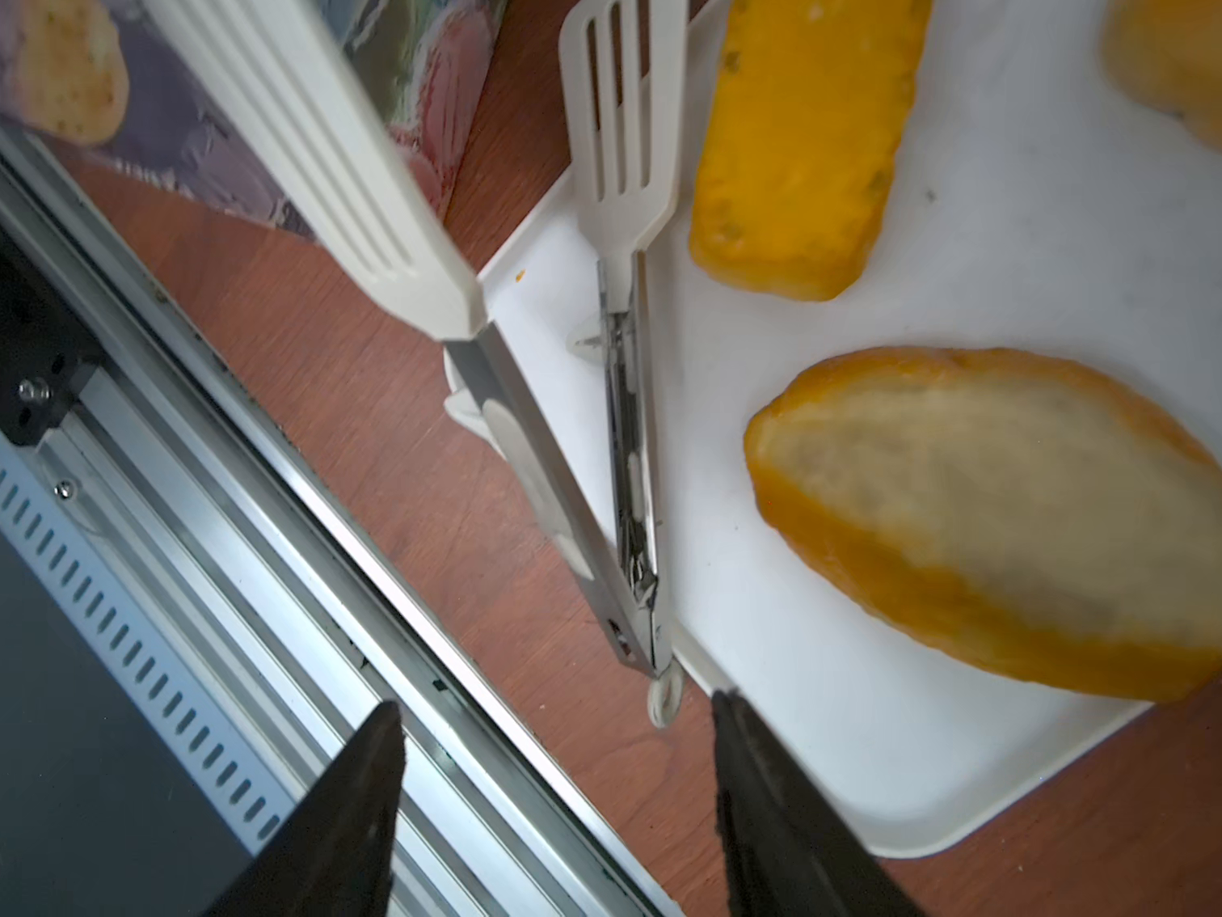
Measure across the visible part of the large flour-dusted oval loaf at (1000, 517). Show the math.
Actual size ≈ 8.7 cm
Endpoints: (970, 666), (1034, 354)
Size in the image = √((1034 - 970)² + (666 - 354)²) = 318 px
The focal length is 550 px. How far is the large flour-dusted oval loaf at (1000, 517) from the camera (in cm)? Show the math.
Depth = focal length × actual size / size in the image = 550 × 8.7 / 318 = 15.0 cm
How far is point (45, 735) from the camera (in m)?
0.29
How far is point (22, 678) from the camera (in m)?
0.30
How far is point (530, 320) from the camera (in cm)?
22.9
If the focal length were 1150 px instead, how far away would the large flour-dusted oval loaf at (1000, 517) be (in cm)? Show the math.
Depth = focal length × actual size / size in the image = 1150 × 8.7 / 318 = 31.5 cm
